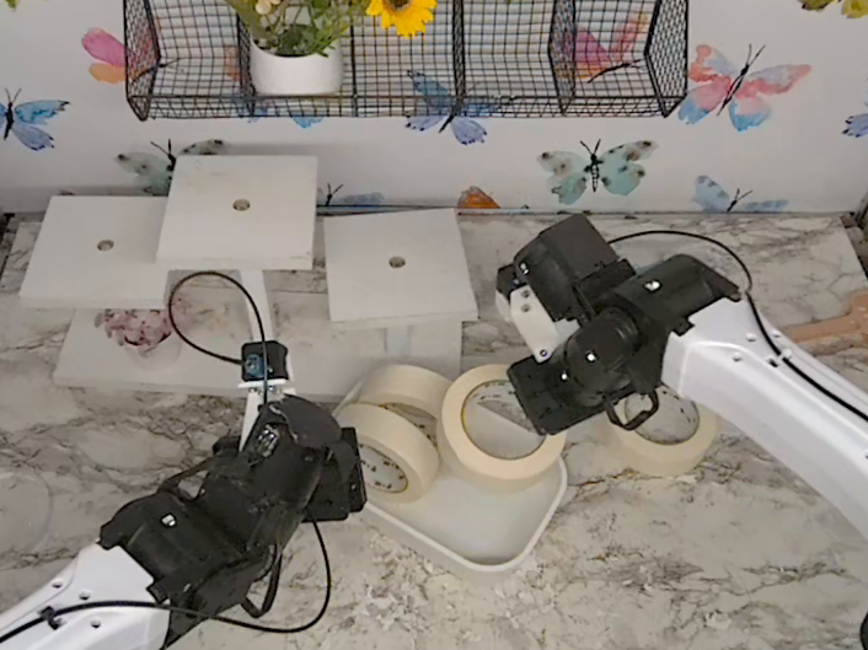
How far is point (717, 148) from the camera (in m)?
1.173
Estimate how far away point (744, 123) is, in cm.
116.0
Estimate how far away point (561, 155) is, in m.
1.210
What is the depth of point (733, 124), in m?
1.163
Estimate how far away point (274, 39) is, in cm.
94.6
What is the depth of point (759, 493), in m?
0.977
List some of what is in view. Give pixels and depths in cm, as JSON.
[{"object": "pink artificial flower", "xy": [139, 327], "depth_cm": 98.8}, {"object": "artificial flower pot", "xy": [296, 25], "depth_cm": 94.4}]
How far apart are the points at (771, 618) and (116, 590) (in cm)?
65.5
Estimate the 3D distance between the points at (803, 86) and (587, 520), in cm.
58.7
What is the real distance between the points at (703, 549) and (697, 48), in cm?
57.0
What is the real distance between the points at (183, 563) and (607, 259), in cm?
36.3
